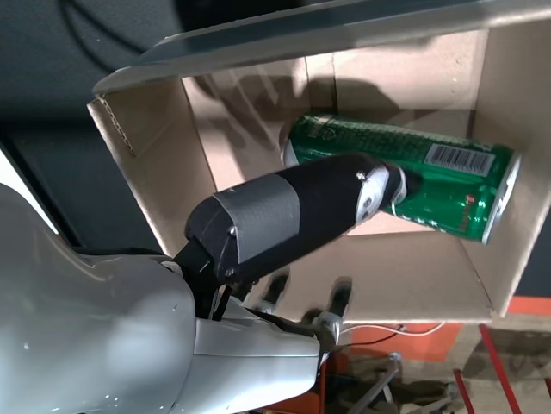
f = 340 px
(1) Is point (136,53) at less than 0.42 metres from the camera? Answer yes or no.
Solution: Yes.
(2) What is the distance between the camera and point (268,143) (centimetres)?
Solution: 27.8 centimetres, roughly.
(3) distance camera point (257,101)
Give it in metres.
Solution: It's roughly 0.255 metres from the lens.
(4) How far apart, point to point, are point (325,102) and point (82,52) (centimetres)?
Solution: I get 18.2 centimetres.
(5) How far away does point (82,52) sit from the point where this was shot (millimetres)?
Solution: 246 millimetres.
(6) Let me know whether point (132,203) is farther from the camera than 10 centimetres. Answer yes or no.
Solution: Yes.
